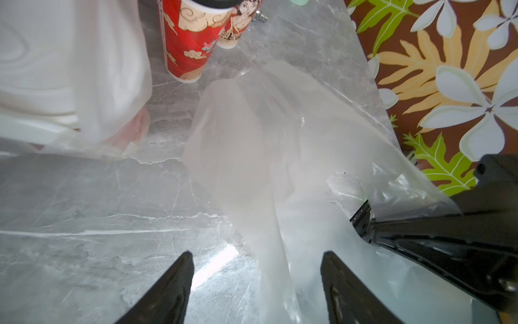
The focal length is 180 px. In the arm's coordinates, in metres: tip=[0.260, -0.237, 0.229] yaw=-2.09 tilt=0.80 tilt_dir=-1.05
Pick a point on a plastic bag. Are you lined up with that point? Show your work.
Plastic bag: at (76, 71)
Going straight down, the gripper lands at: (194, 221)
Offset right in the image ≈ -0.094 m
Offset up in the image ≈ 0.094 m
Image right, in the arm's axes = (cos(yaw), sin(yaw)) = (cos(-2.09), sin(-2.09)) = (-0.496, -0.868)
Image up, in the arm's axes = (-sin(yaw), cos(yaw)) = (0.868, -0.496)
Move = offset right * image right + offset up * image up = -0.094 * (-0.496, -0.868) + 0.094 * (0.868, -0.496) = (0.128, 0.035) m
New position = tip + move = (0.260, -0.237) + (0.128, 0.035) = (0.388, -0.202) m
Length of the move = sqrt(0.128^2 + 0.035^2) = 0.133 m
Lined up (within 0.02 m)? 0.133 >= 0.02, so no
